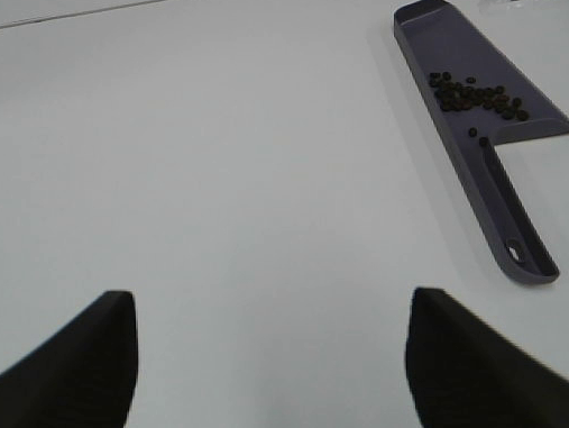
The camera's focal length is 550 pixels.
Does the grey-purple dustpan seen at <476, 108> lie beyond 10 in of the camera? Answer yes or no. Yes.
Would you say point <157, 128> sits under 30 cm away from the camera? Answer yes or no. No.
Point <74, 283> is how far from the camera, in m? Depth: 0.430 m.
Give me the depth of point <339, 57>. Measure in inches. Close to 22.5 in.
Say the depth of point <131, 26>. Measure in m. About 0.629 m from the camera.
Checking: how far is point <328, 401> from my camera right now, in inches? Somewhere near 14.4 in.
